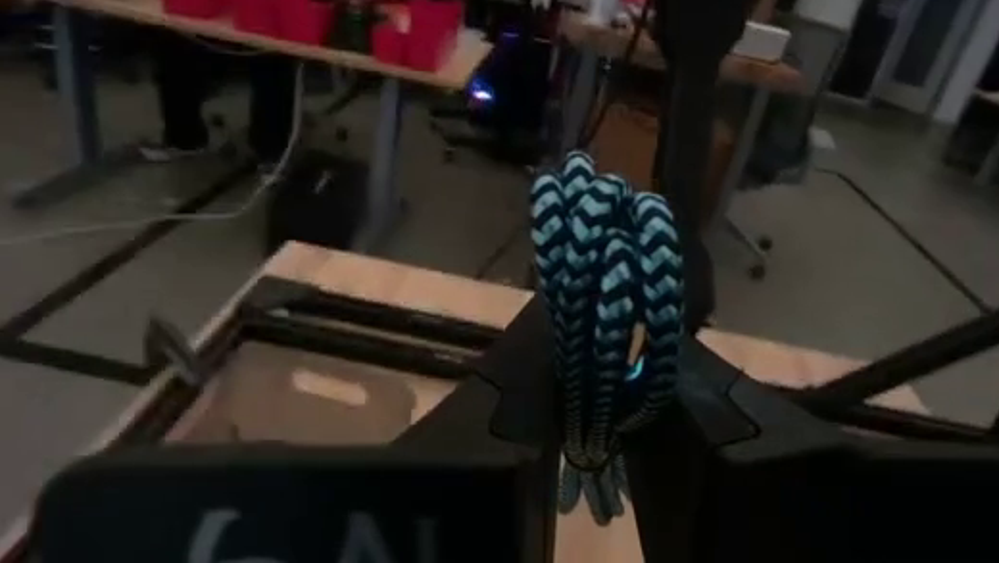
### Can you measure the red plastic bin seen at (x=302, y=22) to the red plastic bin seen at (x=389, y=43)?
277 millimeters.

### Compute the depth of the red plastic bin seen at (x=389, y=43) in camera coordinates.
1971 millimeters.

